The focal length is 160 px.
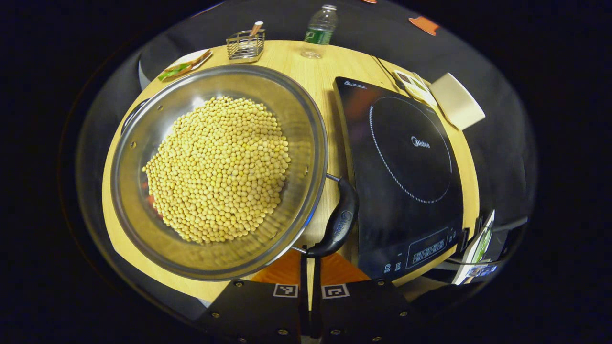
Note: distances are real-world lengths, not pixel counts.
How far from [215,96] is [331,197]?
0.229 m

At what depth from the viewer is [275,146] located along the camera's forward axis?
17.0 centimetres

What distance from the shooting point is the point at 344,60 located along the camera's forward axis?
282 millimetres

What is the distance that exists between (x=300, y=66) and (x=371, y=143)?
0.249 m

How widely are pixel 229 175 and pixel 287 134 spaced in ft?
0.280

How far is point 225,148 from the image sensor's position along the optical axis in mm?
160

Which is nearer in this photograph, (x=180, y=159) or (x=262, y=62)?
(x=180, y=159)

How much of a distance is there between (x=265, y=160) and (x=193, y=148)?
99mm

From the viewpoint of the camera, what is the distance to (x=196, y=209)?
5.34 inches

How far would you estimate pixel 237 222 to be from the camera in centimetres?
14.2

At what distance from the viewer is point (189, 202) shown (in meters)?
0.134

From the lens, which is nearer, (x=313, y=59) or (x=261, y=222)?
(x=261, y=222)

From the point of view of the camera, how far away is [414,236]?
127 mm

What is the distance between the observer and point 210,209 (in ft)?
0.453

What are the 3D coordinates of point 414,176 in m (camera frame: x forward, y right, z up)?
(0.152, 0.133, -0.004)

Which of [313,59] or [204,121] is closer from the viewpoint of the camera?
[204,121]

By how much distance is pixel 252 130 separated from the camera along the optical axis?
17.0 centimetres

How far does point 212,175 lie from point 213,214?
0.163 ft

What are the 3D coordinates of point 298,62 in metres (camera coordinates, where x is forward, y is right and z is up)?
(0.249, -0.016, 0.280)

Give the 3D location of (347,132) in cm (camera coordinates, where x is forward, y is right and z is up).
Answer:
(15.3, 4.5, 5.1)

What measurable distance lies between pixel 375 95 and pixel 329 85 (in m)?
0.094
